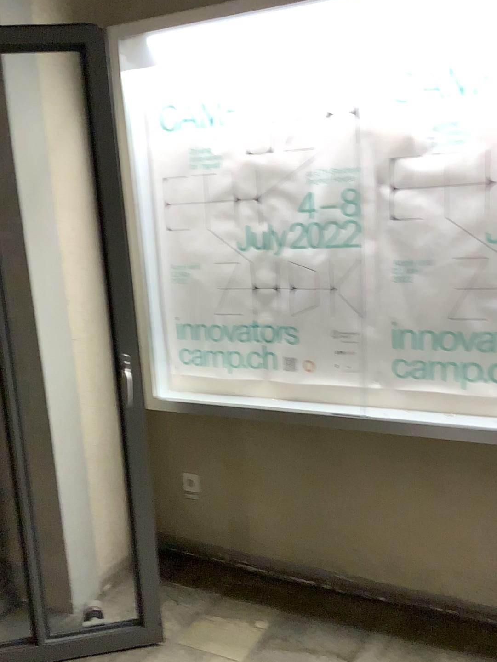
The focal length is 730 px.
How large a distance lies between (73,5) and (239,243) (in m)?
1.09

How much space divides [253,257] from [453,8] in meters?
1.08

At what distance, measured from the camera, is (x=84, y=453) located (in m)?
2.86

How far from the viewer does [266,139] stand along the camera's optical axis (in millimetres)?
2717

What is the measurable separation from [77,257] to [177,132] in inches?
28.9

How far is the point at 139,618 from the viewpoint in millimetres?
2608

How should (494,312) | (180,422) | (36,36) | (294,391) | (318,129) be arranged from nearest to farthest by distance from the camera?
1. (36,36)
2. (494,312)
3. (318,129)
4. (294,391)
5. (180,422)

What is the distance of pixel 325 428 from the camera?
283 centimetres

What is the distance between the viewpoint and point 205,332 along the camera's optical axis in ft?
9.83

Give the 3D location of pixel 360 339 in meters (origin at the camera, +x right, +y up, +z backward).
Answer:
(0.41, -0.03, -2.69)

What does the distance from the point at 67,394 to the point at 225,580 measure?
1037 millimetres

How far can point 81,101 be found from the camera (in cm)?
233

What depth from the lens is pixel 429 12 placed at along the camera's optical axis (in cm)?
230

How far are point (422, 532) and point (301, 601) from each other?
558mm

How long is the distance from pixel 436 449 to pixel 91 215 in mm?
1463

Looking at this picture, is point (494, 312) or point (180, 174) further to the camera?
point (180, 174)

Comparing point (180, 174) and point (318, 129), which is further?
point (180, 174)

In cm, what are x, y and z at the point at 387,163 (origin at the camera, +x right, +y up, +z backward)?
(47, 57, -252)

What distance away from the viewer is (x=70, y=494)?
2834mm

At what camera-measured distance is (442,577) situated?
107 inches

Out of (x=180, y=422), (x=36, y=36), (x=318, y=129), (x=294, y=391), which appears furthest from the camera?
(x=180, y=422)

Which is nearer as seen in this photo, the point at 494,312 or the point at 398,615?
the point at 494,312

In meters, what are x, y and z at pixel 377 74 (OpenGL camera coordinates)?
(0.43, 0.85, -2.48)
